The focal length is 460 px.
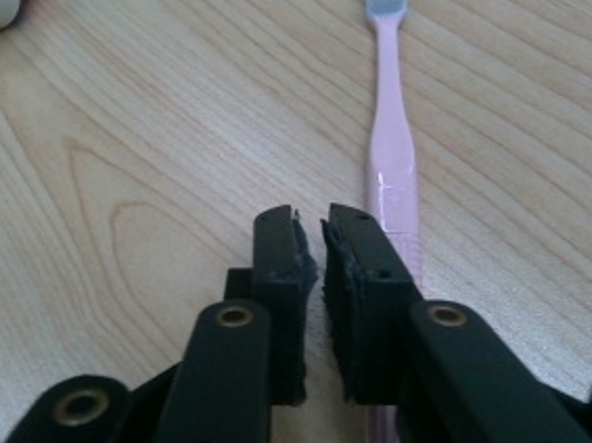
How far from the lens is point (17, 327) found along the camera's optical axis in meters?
0.116

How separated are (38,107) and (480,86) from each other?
0.140 metres

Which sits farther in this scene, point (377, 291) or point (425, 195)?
point (425, 195)

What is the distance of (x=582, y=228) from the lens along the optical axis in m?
0.116

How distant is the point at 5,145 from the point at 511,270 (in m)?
0.153

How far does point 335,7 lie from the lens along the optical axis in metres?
0.153

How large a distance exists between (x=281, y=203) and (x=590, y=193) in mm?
79

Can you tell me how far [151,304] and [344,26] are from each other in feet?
0.348

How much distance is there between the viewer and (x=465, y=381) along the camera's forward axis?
0.186 ft

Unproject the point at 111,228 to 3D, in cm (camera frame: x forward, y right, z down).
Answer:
(12.6, -5.2, 0.2)

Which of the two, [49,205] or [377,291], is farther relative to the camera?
[49,205]

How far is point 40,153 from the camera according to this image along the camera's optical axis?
138mm

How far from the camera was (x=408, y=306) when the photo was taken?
74 millimetres

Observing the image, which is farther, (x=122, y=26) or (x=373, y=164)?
(x=122, y=26)

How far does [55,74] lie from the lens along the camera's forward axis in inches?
5.97

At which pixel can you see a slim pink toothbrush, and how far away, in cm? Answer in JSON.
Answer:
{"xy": [392, 145], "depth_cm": 12.9}

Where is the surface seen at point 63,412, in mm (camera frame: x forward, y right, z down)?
(52, -28, 23)

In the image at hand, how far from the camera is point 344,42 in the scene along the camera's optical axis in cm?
14.6
